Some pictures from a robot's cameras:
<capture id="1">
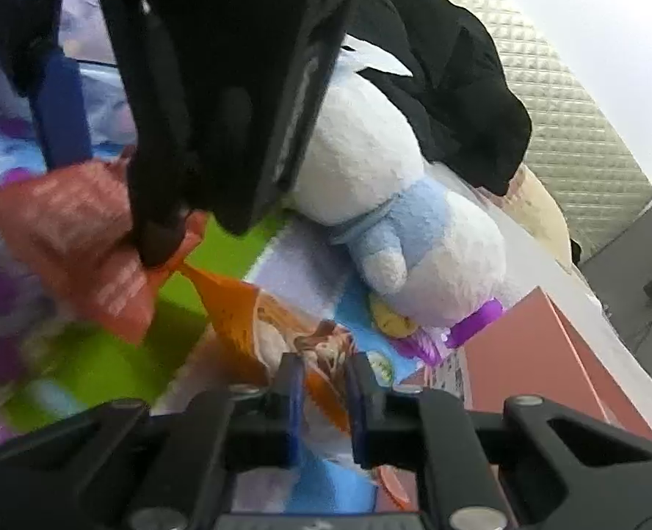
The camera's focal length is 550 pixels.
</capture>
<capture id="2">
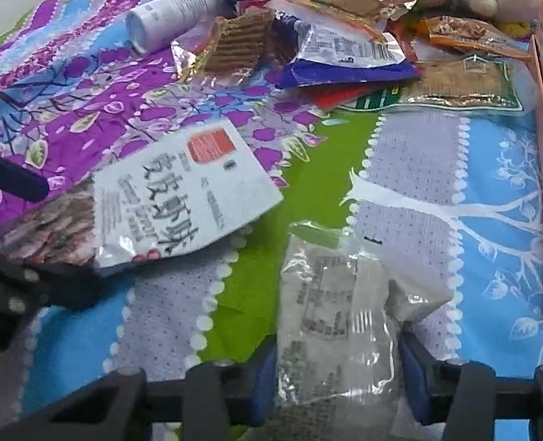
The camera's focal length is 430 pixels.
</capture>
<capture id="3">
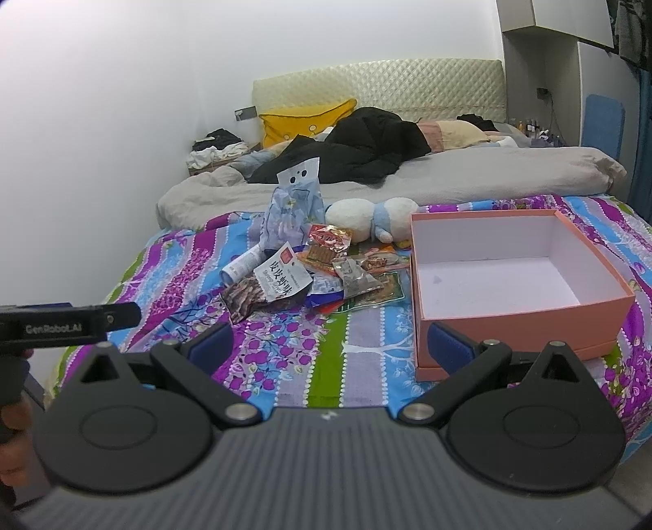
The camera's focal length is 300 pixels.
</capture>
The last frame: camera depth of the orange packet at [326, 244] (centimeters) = 64.4
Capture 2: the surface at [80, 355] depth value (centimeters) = 18.2
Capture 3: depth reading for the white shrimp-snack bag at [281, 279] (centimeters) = 58.6
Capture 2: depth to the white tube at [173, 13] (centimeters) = 40.5
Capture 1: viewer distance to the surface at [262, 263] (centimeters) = 32.4
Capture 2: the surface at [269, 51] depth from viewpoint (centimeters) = 35.4
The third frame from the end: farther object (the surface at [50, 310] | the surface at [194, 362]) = surface at [194, 362]
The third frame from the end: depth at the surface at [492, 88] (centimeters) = 82.3
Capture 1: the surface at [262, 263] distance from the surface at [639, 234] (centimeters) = 202.7
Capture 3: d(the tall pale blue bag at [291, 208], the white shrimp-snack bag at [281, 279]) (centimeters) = 21.6
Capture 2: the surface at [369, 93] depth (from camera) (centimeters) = 31.0
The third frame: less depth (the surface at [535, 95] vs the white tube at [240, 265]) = white tube at [240, 265]
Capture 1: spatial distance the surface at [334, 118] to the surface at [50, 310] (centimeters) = 23.2
